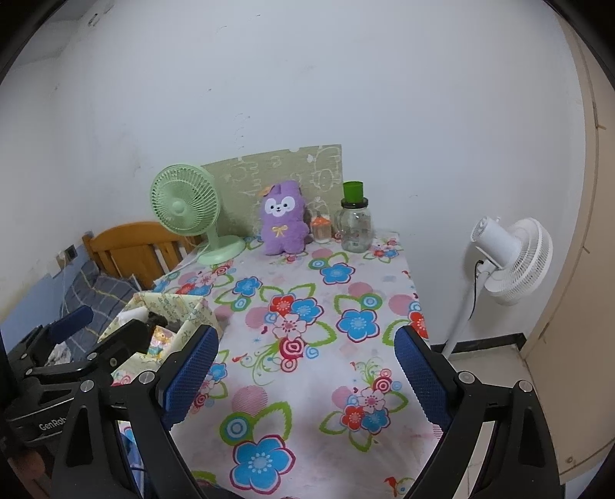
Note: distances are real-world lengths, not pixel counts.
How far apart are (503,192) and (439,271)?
1.271 ft

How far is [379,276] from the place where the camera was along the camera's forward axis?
537 millimetres

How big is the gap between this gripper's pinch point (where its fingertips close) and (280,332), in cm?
31.8

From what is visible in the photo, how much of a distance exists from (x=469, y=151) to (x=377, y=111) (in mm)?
317

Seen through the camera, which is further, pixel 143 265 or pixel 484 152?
pixel 143 265

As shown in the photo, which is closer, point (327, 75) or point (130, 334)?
point (130, 334)

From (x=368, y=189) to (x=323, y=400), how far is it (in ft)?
1.953

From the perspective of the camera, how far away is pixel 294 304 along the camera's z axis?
494 millimetres

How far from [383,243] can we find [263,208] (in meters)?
0.369

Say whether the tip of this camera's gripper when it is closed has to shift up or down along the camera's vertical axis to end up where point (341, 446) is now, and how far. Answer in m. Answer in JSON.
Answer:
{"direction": "down", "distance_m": 0.199}

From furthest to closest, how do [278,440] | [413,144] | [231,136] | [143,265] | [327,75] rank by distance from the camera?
[143,265] > [231,136] > [413,144] > [327,75] > [278,440]

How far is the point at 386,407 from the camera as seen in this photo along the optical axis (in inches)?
10.72

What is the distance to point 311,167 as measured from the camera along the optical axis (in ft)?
2.225

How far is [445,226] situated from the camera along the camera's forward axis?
0.690 metres

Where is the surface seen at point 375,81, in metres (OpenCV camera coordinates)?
(0.198, -0.512, 0.500)

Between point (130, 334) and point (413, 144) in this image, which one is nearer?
point (130, 334)

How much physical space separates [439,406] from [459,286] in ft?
3.055

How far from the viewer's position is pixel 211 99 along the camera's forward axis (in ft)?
1.920

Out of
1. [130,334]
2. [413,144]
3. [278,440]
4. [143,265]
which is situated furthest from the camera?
[143,265]

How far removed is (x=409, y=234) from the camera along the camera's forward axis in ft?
2.402

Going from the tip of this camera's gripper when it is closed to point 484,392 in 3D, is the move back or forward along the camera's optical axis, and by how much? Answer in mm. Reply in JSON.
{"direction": "back", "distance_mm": 74}

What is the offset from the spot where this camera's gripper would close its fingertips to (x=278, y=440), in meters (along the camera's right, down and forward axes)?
(-0.037, 0.202, 0.121)

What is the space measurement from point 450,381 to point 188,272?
73.8 centimetres

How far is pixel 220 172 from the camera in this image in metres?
0.726

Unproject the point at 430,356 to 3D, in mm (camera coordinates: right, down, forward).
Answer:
(50, 38, 81)

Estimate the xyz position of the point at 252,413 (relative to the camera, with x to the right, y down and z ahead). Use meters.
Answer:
(-0.077, 0.220, 0.289)

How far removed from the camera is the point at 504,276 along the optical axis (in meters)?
0.510
